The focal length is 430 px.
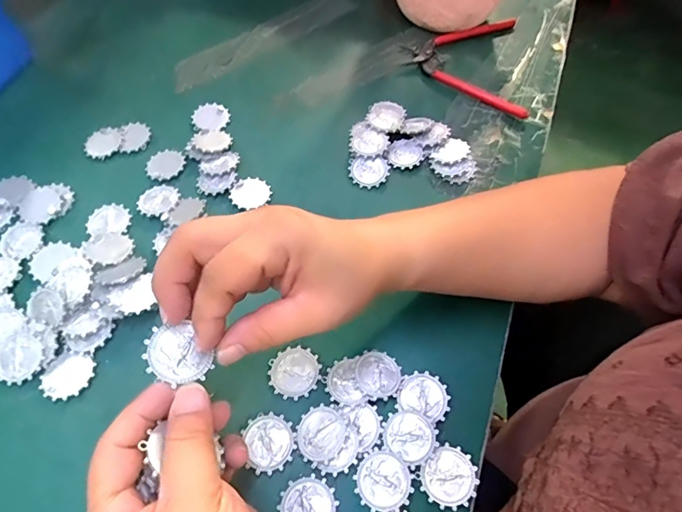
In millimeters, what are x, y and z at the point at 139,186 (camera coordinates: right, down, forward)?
(-169, -59, 362)

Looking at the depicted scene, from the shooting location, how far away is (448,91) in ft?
1.40

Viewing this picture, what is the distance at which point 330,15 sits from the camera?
474 millimetres

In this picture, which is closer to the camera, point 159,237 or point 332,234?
point 332,234

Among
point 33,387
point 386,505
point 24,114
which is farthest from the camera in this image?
point 24,114

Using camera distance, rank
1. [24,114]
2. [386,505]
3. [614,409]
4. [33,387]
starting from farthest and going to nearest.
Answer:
[24,114], [33,387], [386,505], [614,409]

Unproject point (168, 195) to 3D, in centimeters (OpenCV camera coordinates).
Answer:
(-14.2, -5.0, 35.5)

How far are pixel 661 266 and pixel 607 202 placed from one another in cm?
5.3

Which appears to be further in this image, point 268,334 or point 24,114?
point 24,114

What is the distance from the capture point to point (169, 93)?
418 mm

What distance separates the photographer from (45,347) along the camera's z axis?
11.27 inches

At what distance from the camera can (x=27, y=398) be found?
0.28 meters

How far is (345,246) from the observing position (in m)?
0.22

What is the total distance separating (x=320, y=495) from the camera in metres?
0.25

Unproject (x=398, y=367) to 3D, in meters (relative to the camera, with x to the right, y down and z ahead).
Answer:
(0.039, 0.075, 0.290)

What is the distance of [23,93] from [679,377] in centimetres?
55.1

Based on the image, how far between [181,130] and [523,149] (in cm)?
31.3

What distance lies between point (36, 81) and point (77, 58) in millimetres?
49

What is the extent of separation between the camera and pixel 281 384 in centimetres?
28.4

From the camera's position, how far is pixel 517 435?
1.182ft

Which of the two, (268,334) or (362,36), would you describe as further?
(362,36)

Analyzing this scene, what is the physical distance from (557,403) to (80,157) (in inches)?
18.23

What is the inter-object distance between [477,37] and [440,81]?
8.3cm
